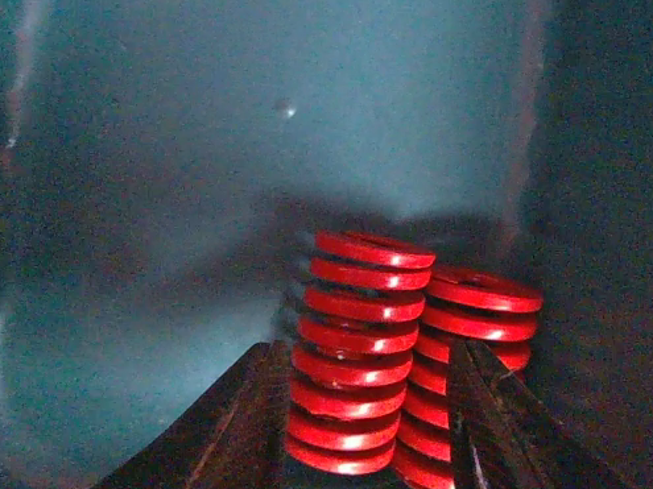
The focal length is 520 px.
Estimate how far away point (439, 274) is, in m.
0.132
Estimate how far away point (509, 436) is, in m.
0.059
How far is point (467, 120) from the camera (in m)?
0.146
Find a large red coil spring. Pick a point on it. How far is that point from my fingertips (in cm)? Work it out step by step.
Where the fingertips would meet: pixel (366, 363), depth: about 9.5 cm
Large red coil spring: pixel (358, 324), depth: about 11.9 cm
Ahead = object depth - fingertip depth = 11.9 - 9.5 = 2.4 cm
Right of the fingertips: about -0.2 cm
Down from the fingertips: about -0.1 cm
Total distance = sqrt(ahead^2 + right^2 + down^2) = sqrt(2.4^2 + (-0.2)^2 + (-0.1)^2) = 2.4 cm
